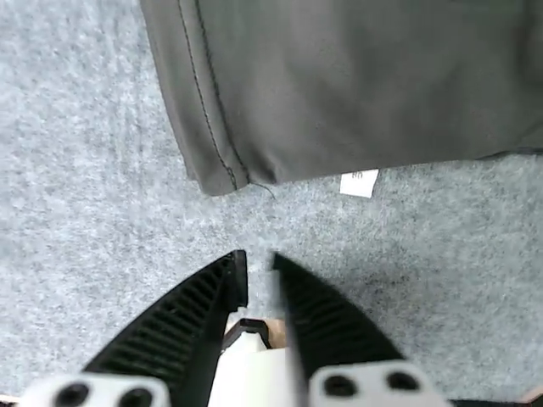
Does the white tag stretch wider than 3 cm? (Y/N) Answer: N
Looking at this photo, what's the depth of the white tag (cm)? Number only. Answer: 18.3
